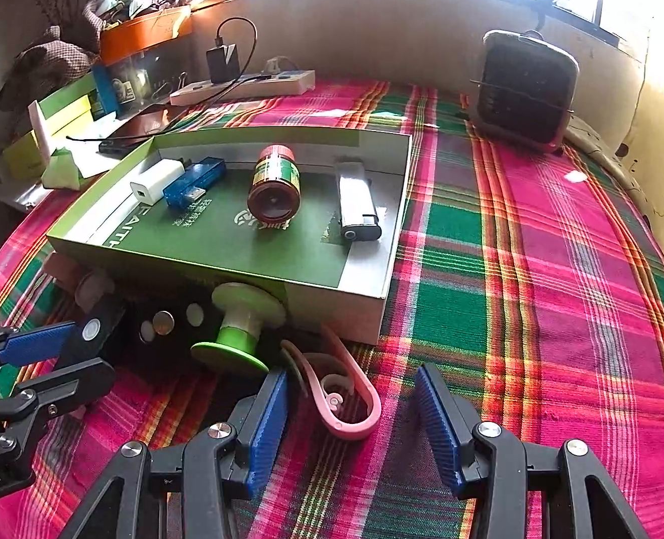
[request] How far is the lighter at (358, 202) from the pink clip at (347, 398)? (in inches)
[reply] 4.6 inches.
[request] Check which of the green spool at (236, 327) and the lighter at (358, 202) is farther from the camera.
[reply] The lighter.
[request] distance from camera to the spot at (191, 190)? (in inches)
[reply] 8.2 inches.
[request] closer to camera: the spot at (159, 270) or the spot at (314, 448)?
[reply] The spot at (314, 448).
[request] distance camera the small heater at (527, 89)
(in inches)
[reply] 9.3 inches.
